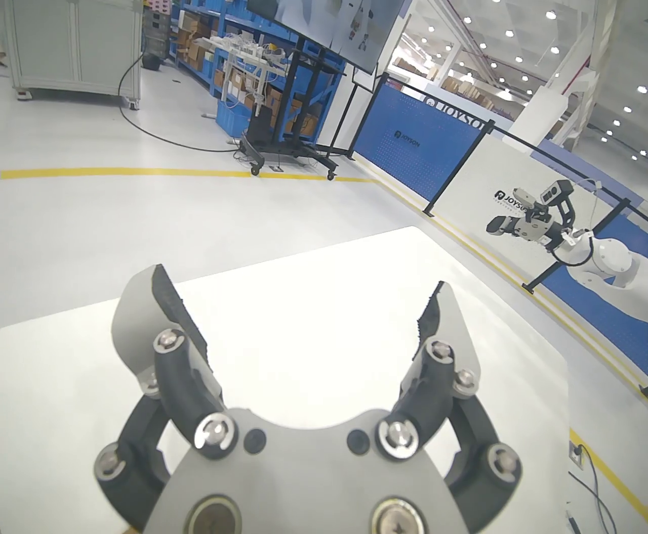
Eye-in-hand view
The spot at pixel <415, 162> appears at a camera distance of 311 cm.
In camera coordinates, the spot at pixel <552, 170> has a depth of 220 cm.
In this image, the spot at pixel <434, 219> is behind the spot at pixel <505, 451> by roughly 301 cm.
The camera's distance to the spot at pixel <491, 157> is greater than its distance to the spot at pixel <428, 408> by 246 cm.
